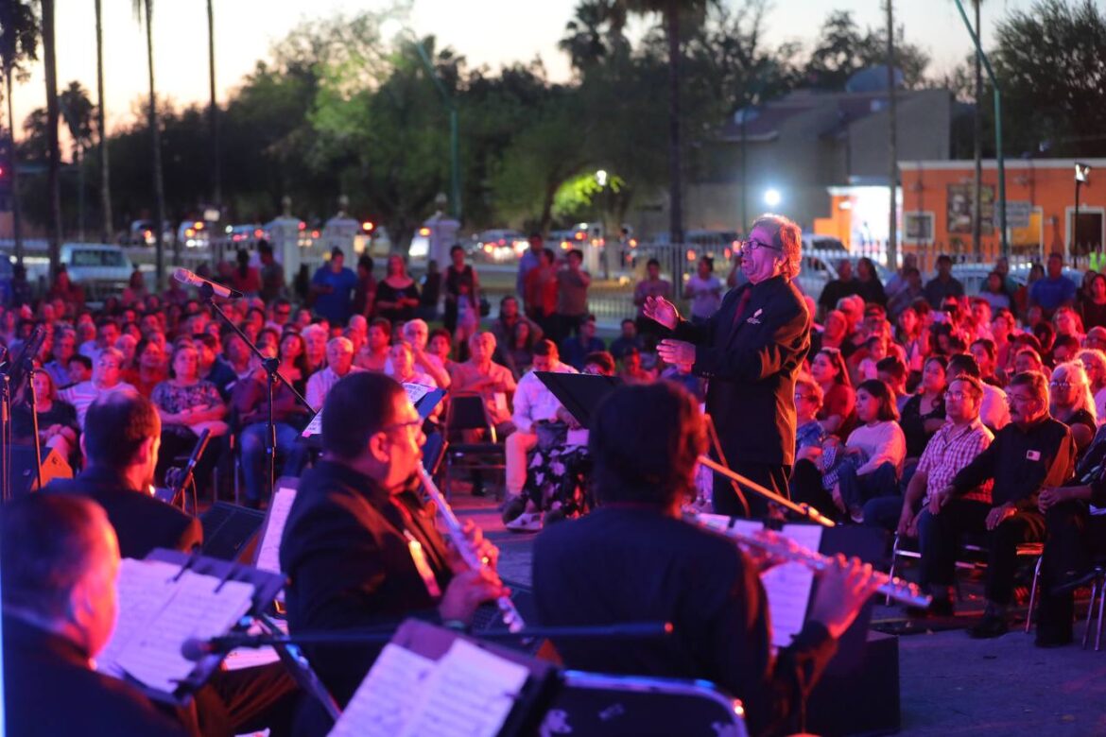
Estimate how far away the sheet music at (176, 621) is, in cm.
357.4
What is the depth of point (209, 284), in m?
8.09
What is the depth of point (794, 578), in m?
3.71
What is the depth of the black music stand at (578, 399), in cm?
668.4
